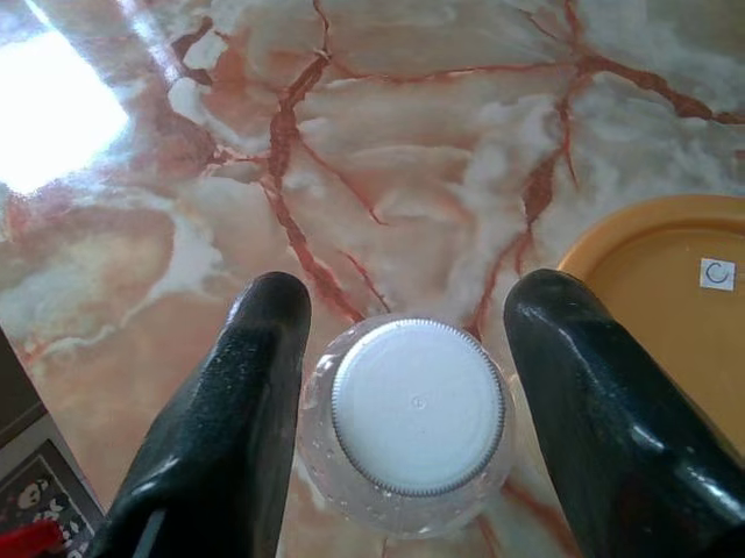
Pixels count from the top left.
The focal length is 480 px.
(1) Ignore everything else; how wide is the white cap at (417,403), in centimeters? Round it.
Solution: It measures about 3 cm.
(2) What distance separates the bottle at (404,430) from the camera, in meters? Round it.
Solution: It's about 0.08 m away.
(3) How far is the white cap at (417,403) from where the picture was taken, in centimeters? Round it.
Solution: I'd say 8 cm.
